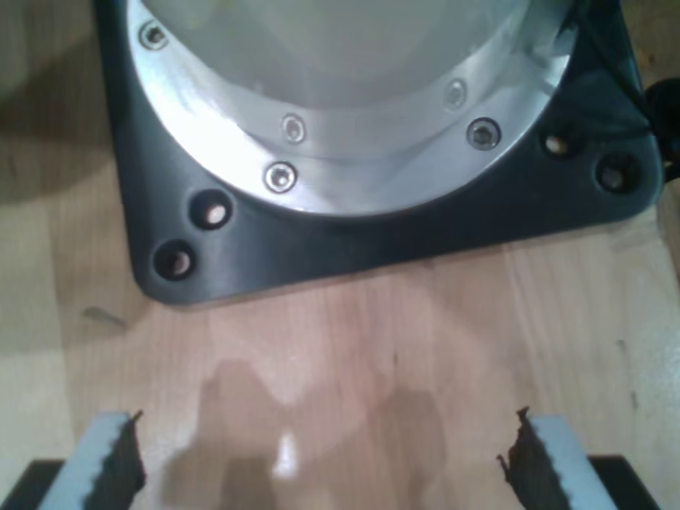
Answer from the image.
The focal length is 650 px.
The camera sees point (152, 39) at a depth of 7 inches.
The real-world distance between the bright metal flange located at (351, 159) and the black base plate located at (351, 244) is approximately 1 inch.
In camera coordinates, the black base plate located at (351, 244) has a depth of 7 inches.
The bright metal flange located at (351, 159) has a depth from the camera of 7 inches.
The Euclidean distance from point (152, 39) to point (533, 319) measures 5 inches.
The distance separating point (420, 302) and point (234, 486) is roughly 3 inches.
